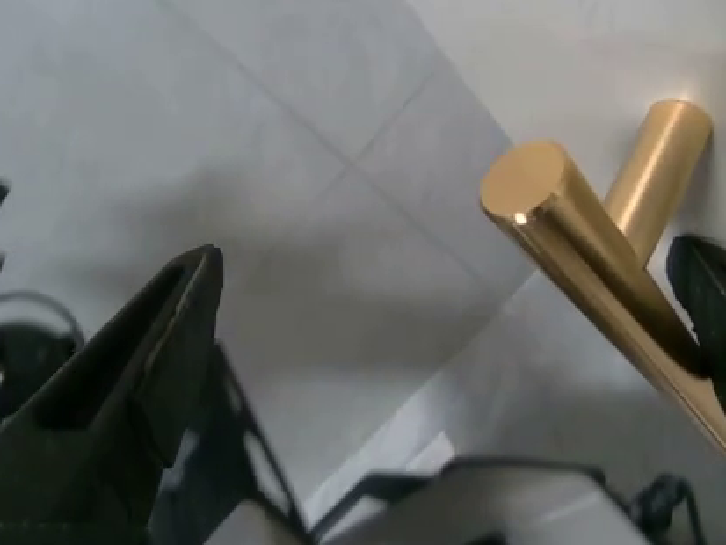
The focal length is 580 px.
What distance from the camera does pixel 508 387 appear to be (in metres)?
0.859

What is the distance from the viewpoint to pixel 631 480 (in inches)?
27.17

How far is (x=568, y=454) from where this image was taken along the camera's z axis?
758 mm

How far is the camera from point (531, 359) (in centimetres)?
85.5

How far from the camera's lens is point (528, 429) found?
2.656 feet

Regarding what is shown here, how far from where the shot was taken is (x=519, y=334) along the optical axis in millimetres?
887

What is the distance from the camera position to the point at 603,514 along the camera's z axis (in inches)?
18.65

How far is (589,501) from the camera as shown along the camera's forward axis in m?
0.488
